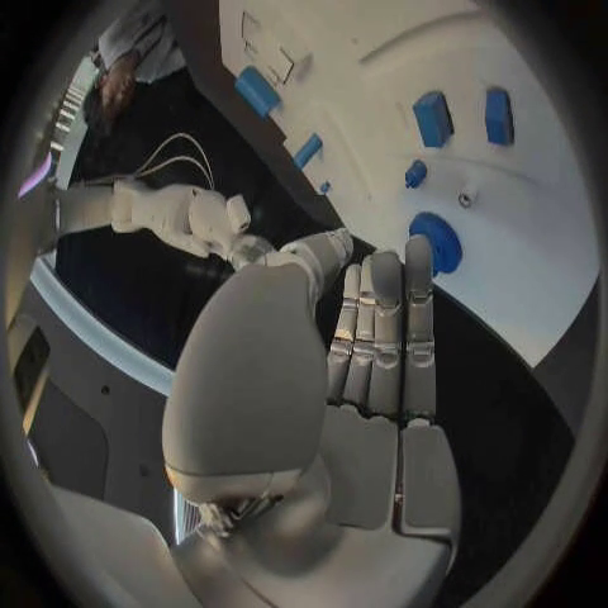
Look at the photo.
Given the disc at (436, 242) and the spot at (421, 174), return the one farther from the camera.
The disc at (436, 242) is the farther one.
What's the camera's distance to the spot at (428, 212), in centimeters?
Looks like 13.3 centimeters.
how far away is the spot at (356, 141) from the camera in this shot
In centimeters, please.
Roughly 14.1 centimeters from the viewpoint.
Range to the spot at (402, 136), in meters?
It's roughly 0.094 meters from the lens.
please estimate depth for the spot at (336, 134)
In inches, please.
Maybe 6.2 inches.
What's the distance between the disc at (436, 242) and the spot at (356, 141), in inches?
Straight line: 4.4 inches.
